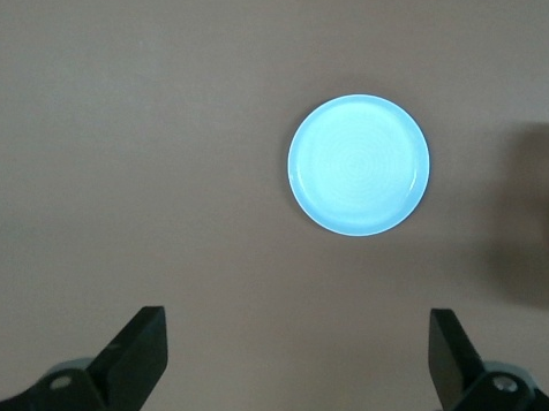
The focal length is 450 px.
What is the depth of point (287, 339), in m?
0.61
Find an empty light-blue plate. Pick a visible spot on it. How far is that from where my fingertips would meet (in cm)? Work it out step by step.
Where the fingertips would meet: pixel (297, 333), depth ≈ 16.4 cm
Empty light-blue plate: pixel (358, 166), depth ≈ 59.8 cm
Forward = object depth − fingertip depth = 59.8 − 16.4 = 43.4 cm
Right of the fingertips ≈ 5.4 cm
Down from the fingertips ≈ -6.0 cm
Distance = √(forward² + right² + down²) = √(43.4² + 5.4² + (-6.0)²) = 44.1 cm
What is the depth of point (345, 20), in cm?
59.3
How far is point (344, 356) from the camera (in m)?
0.62
